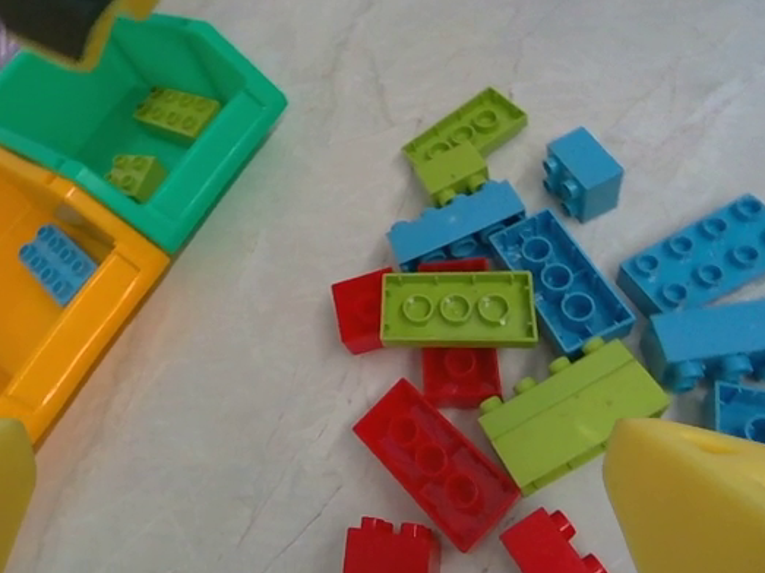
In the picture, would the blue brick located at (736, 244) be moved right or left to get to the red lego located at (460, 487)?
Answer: Left
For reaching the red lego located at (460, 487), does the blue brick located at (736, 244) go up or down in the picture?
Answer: Down
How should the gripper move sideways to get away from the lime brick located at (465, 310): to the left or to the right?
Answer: Left
